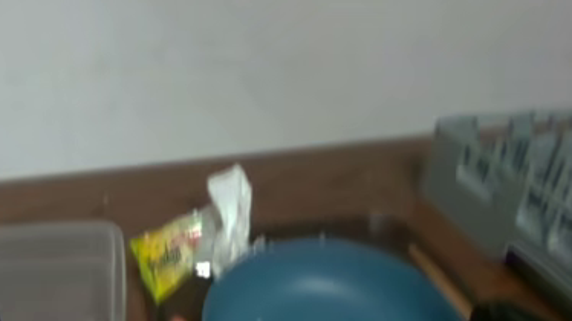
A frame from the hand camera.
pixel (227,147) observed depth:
70.7 cm.
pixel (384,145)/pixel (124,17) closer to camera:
Pixel (124,17).
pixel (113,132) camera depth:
62.5 cm.
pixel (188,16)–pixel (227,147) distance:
19.6 cm.
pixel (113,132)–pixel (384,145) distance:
41.0 cm.
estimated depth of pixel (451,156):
60.9 cm.
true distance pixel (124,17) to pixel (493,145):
49.7 cm.
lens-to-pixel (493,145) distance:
67.8 cm.
